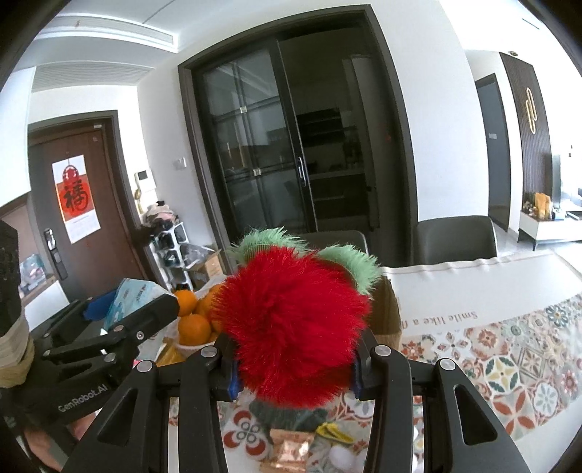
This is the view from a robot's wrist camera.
- true distance the point at (x=309, y=63) to the tissue pack seen at (x=131, y=295) (cm): 186
- more distant of the tissue pack seen at (x=131, y=295) / the point at (x=230, y=195): point at (x=230, y=195)
- the point at (x=309, y=63) z-depth (cm): 126
